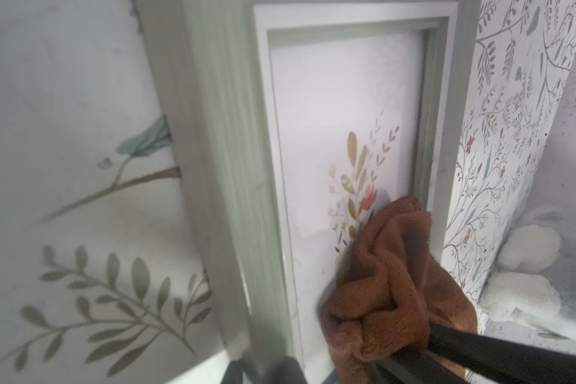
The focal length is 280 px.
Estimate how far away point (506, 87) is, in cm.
24.0
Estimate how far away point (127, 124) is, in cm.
6.5
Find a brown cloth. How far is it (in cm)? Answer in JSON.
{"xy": [395, 293], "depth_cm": 12.2}
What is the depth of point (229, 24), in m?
0.061
